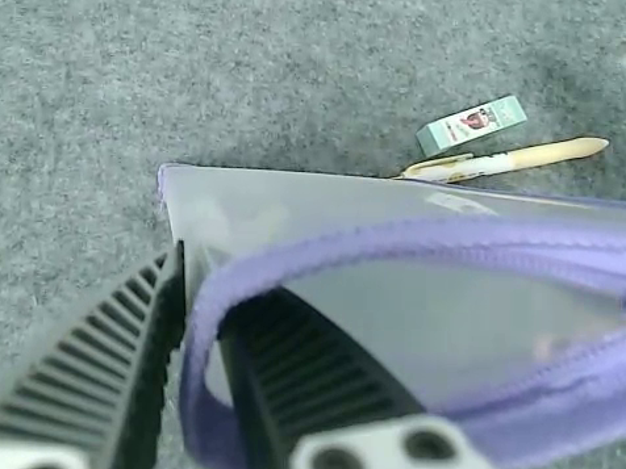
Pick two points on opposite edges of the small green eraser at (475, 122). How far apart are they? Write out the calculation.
Real span: about 6.1 cm
Edge pixels: (419, 144), (520, 105)
Span in the image = sqrt((520 - 419)^2 + (144 - 105)^2) = 108 px
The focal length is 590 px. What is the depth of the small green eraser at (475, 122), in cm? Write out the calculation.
Depth = focal length * real span / span in the image = 590 * 6.1 / 108 = 33.3 cm
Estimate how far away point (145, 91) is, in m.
0.31
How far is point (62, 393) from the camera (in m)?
0.09
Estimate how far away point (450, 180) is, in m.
0.32
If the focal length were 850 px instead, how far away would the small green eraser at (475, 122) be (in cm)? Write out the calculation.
Depth = focal length * real span / span in the image = 850 * 6.1 / 108 = 48.0 cm
